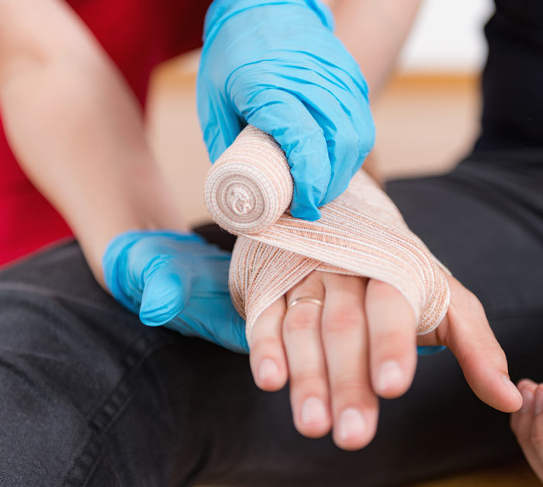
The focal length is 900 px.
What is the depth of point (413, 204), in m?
0.638
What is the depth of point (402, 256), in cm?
44.3
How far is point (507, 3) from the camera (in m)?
0.687
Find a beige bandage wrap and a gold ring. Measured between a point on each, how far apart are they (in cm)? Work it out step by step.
Beige bandage wrap: at (313, 244), depth ≈ 45.6 cm
Gold ring: at (306, 300), depth ≈ 44.4 cm
Offset in the image plane ≈ 2.8 cm
Depth offset = 45.6 - 44.4 = 1.2 cm
Distance = √(offset in the image plane² + depth offset²) = √(2.8² + 1.2²) = 3.0 cm
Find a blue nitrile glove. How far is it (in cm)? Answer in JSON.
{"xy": [175, 284], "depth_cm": 48.0}
